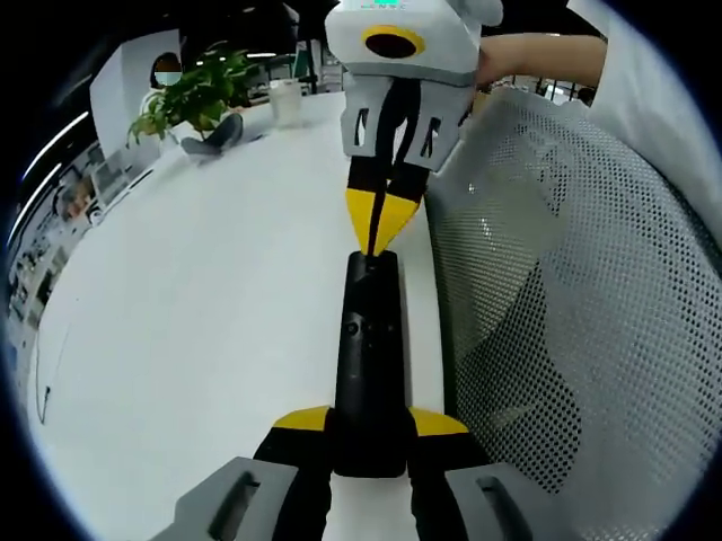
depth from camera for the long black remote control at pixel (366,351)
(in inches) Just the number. 4.8
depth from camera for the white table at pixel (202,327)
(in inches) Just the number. 6.1
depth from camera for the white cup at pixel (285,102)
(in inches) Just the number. 15.7
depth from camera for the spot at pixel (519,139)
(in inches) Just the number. 6.2
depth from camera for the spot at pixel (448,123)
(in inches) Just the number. 4.2
